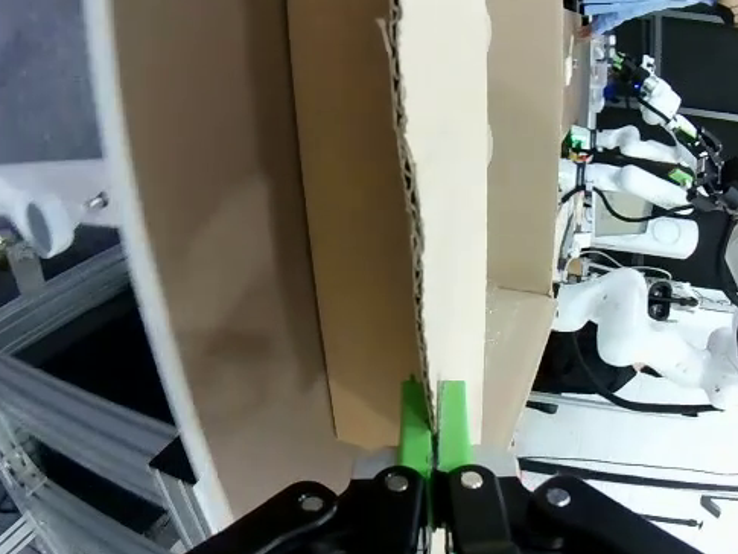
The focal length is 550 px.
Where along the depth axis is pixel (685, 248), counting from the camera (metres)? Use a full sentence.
Measured from the camera, pixel (685, 248) is 4.204 metres away.
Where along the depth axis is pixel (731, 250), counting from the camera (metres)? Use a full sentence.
Measured from the camera, pixel (731, 250) is 0.857 metres away.
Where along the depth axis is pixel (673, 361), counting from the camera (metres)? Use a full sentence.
Measured from the camera, pixel (673, 361) is 1.137 metres away.
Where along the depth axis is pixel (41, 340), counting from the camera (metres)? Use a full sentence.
Measured from the camera, pixel (41, 340) is 1.141 metres away.
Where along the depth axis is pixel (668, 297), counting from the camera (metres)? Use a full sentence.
Measured from the camera, pixel (668, 297) is 2.081 metres away.
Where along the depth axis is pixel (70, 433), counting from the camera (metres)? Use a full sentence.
Measured from the camera, pixel (70, 433) is 0.686 metres away.
